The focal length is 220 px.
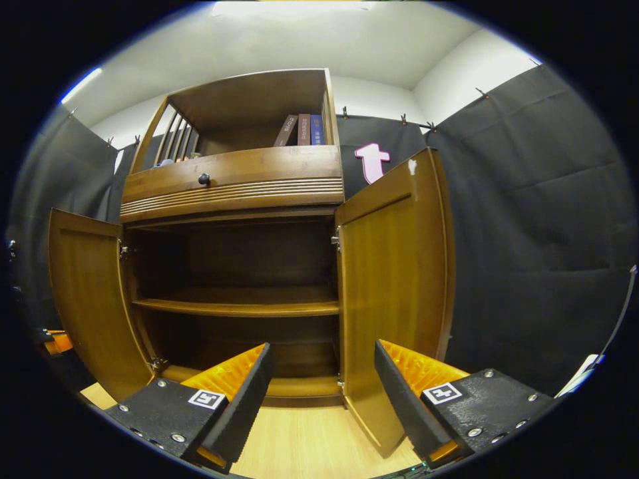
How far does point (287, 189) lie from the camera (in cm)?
41.7

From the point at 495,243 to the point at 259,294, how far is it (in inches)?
40.86

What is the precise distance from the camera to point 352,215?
334mm

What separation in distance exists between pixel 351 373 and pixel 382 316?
238 millimetres

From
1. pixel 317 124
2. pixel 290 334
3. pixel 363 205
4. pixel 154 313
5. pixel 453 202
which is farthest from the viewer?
pixel 453 202

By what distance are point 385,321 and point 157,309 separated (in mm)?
509

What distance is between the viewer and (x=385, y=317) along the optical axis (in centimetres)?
23.2

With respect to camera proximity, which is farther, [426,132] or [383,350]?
[426,132]

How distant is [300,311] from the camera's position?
416 millimetres

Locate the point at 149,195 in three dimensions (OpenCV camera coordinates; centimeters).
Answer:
(-41.7, -12.7, 38.9)

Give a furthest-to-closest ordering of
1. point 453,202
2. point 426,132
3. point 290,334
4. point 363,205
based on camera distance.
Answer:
point 426,132
point 453,202
point 290,334
point 363,205

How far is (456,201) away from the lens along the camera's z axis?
1.04 metres

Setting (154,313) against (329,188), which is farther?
(154,313)

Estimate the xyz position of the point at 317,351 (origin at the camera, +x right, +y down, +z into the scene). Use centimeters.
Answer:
(-0.6, 47.2, 69.1)

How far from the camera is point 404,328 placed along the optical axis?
0.608 ft

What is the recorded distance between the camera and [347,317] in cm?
39.1

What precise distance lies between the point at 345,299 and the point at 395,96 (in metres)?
2.85

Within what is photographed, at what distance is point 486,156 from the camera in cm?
75.9

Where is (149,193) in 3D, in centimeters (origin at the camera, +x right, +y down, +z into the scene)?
(-41.9, -13.1, 39.0)

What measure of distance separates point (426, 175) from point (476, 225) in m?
1.04

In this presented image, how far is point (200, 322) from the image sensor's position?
0.74m

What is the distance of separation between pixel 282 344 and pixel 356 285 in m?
0.61

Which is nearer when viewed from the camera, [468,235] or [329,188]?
[329,188]
